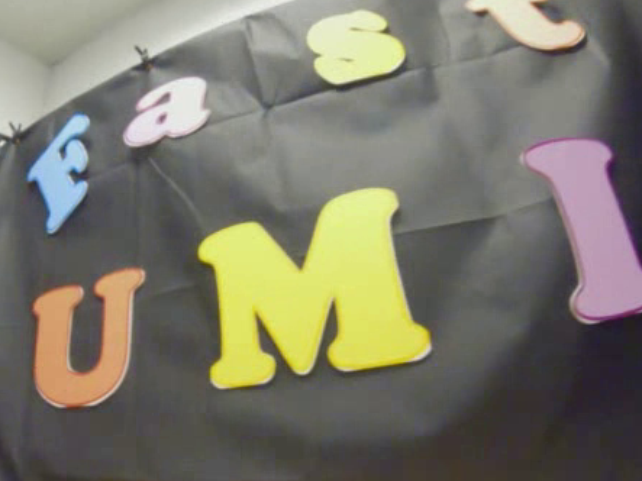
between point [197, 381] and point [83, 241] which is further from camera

point [83, 241]

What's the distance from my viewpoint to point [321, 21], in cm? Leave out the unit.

105.3

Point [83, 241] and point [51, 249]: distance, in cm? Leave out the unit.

11.5

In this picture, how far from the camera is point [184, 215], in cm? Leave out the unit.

88.7

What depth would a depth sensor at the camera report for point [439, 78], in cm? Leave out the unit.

86.2

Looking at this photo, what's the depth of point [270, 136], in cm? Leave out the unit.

91.8

